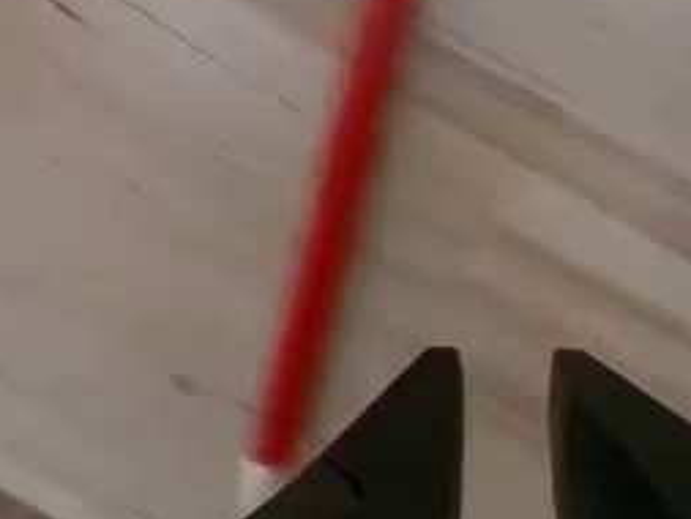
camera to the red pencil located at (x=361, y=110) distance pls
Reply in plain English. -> Its depth is about 0.134 m.
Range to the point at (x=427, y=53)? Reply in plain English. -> The point at (x=427, y=53) sits about 0.134 m away.
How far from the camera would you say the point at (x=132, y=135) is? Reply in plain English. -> The camera is 0.141 m from the point at (x=132, y=135).
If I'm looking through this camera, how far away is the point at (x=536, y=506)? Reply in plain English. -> Roughly 0.140 m from the viewpoint.
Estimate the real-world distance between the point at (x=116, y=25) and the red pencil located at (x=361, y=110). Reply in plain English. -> approx 0.040 m
